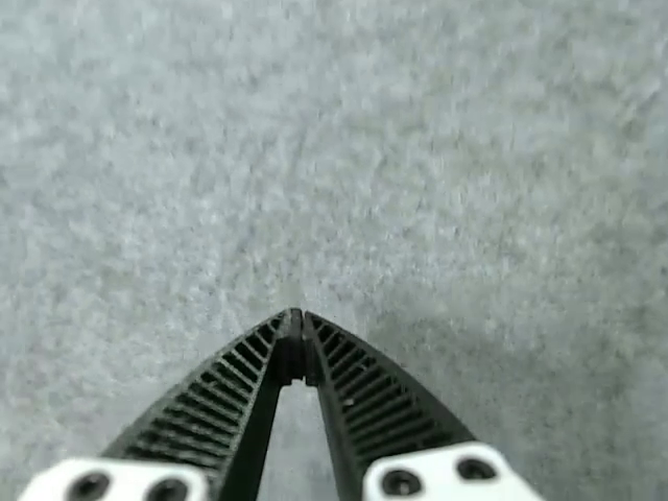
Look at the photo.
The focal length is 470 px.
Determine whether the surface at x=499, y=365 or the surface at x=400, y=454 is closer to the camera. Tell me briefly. The surface at x=400, y=454, I think.
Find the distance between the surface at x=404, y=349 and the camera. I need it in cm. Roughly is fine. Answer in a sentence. I'd say 15 centimeters.
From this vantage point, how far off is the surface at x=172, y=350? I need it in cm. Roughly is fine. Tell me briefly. Close to 16 centimeters.
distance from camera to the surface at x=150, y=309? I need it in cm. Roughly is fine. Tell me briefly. 17 centimeters, roughly.
